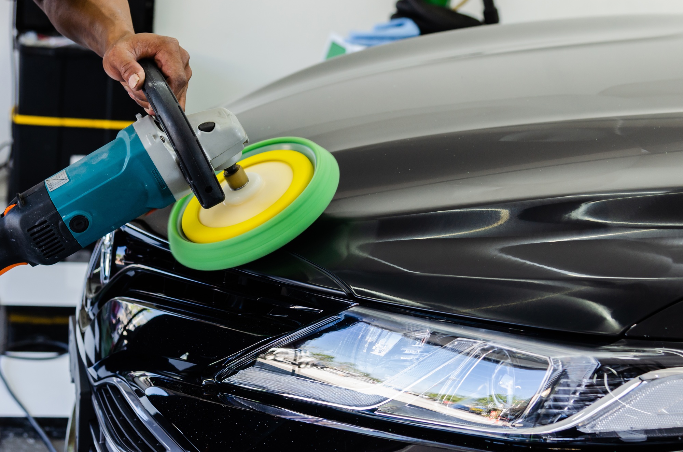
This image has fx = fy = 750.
So how long's the black tool handle?
16.0 centimeters.

distance camera the black tool handle
73.2 centimeters.

Whats the length of the yellow foam pad at 252,204
16.5 centimeters.

Work out how far the yellow foam pad at 252,204 is from the camera's viewpoint.
85.4 centimeters.

